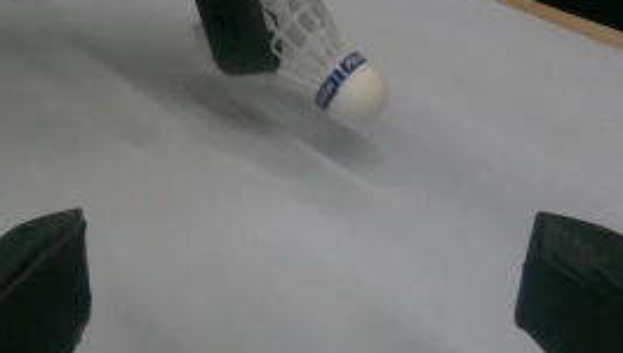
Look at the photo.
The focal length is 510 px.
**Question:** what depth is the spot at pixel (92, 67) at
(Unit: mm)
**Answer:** ~268 millimetres

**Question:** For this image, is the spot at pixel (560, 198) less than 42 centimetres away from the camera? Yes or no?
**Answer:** yes

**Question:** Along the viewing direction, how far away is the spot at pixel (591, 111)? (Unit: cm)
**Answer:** ~30.3 centimetres

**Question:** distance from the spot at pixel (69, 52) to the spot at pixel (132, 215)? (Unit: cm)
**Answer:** ~13.7 centimetres

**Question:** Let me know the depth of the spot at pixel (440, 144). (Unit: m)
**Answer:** ~0.258 metres

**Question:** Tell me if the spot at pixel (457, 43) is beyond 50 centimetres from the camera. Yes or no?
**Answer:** no

